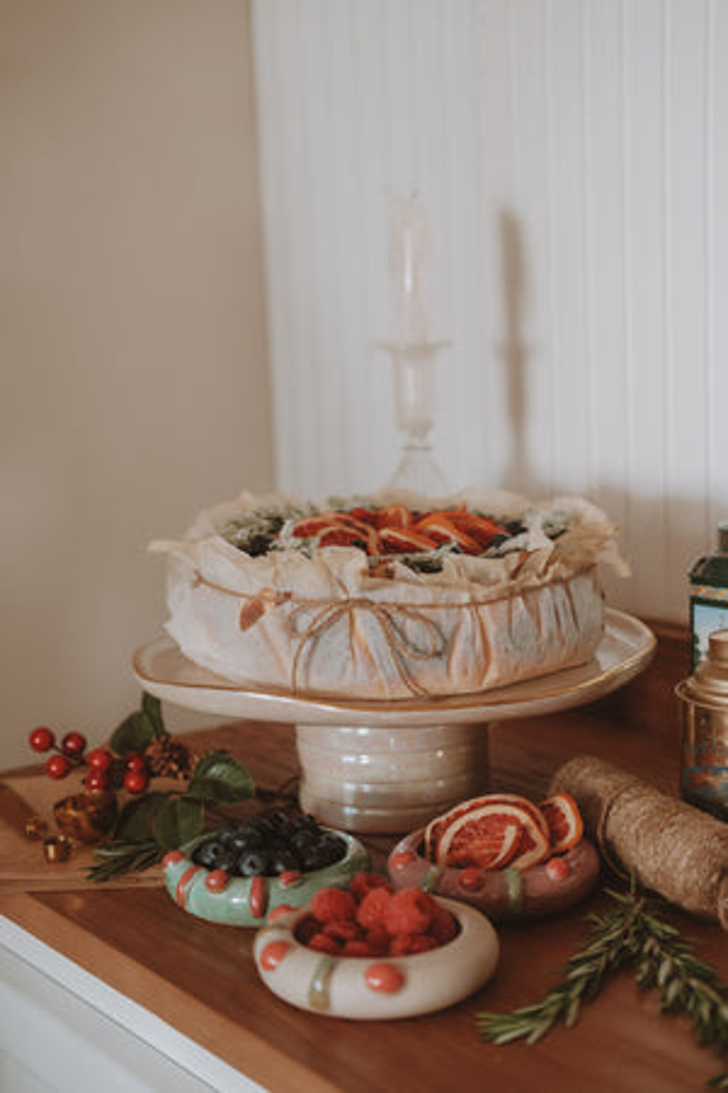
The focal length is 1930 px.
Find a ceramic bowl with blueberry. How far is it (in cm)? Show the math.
Location: (260, 868)
Opposite edges: (166, 885), (362, 848)
Span in the image = √((362 − 166)² + (885 − 848)²) = 199 px
Real span ≈ 11.0 cm
Depth = focal length × real span / span in the image = 1930 × 11.0 / 199 = 106.7 cm
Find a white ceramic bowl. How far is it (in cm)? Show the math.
Location: (377, 972)
Opposite edges: (260, 975), (496, 965)
Span in the image = √((496 − 260)² + (975 − 965)²) = 236 px
Real span ≈ 11.5 cm
Depth = focal length × real span / span in the image = 1930 × 11.5 / 236 = 94.0 cm
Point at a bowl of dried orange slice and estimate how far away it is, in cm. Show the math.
Location: (503, 856)
Opposite edges: (389, 856), (598, 856)
Span in the image = 598 − 389 = 209 px
Real span ≈ 11.6 cm
Depth = focal length × real span / span in the image = 1930 × 11.6 / 209 = 107.1 cm
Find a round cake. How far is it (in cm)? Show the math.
Location: (389, 593)
Opposite edges: (171, 598), (622, 564)
Span in the image = √((622 − 171)² + (598 − 564)²) = 452 px
Real span ≈ 26.5 cm
Depth = focal length × real span / span in the image = 1930 × 26.5 / 452 = 113.2 cm
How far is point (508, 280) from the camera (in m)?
1.501
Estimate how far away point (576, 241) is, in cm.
143.1
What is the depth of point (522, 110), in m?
1.458
